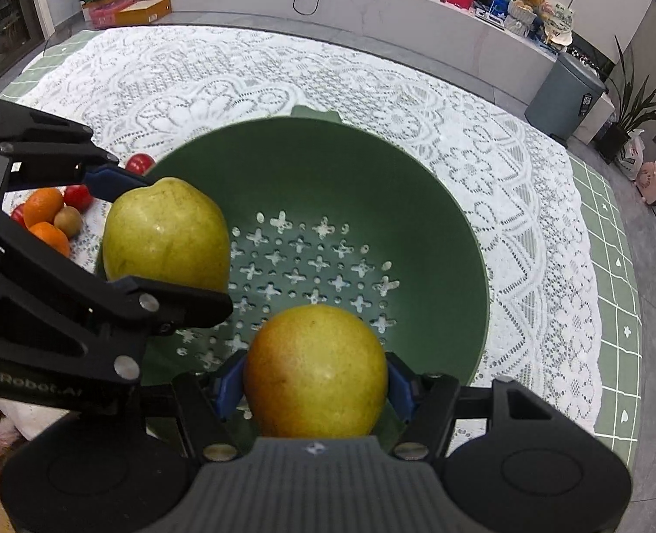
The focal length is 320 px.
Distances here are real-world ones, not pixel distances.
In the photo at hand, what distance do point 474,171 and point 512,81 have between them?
55.35 inches

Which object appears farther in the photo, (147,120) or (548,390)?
(147,120)

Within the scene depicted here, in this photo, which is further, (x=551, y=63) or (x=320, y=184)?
(x=551, y=63)

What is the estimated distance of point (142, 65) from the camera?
0.350m

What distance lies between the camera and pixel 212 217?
0.134m

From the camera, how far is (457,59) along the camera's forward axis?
124.1cm

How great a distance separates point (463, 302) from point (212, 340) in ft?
0.513

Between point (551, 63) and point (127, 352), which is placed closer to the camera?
point (127, 352)

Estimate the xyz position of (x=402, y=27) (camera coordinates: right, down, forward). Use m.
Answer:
(0.357, -1.127, 1.202)

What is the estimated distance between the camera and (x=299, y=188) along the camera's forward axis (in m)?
0.225

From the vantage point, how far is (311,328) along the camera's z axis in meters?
0.111

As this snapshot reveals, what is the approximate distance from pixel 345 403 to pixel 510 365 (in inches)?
7.41

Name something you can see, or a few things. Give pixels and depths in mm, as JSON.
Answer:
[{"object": "kiwi", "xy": [68, 219], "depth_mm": 204}, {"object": "yellow-green pear", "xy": [165, 236], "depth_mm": 117}, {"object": "green colander", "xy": [322, 171], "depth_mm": 210}, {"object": "yellow-red pear", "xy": [315, 375], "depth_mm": 99}]

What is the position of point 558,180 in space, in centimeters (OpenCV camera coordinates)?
(30.9, -11.9, 34.5)

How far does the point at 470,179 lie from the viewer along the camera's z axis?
307mm

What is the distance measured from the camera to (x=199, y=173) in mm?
185

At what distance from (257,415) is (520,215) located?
1.032 ft

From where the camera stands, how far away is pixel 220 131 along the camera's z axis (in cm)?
17.8
